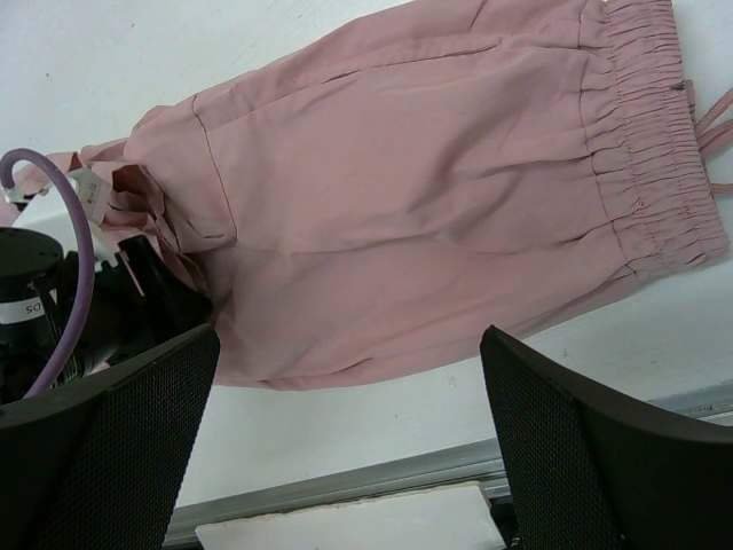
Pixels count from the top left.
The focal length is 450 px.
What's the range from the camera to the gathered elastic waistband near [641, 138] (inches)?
9.4
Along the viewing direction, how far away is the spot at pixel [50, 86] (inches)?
19.8
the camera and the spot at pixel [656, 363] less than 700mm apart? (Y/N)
Y.
